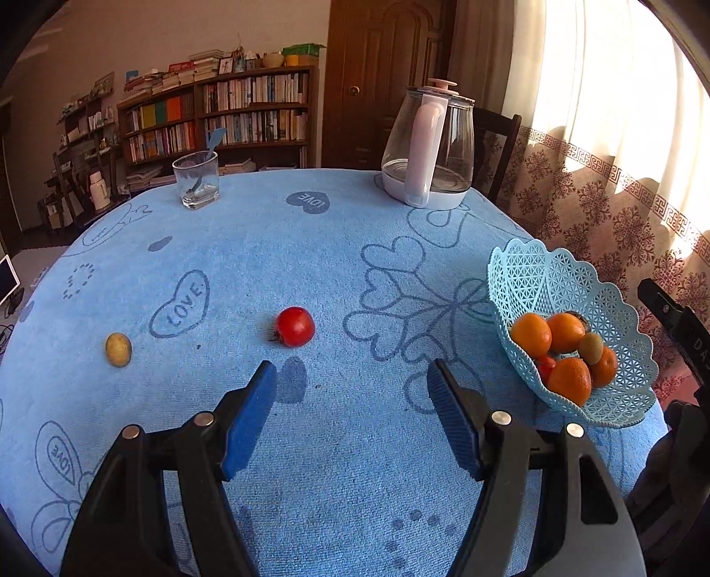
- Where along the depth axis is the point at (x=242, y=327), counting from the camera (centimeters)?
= 20.7
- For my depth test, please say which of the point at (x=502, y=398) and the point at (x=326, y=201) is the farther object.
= point at (x=326, y=201)
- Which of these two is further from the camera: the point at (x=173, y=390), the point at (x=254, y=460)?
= point at (x=173, y=390)
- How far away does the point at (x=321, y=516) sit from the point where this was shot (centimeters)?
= 11.2
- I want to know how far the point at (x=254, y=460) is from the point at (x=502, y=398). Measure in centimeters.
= 17.6
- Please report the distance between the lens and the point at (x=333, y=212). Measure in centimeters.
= 35.5
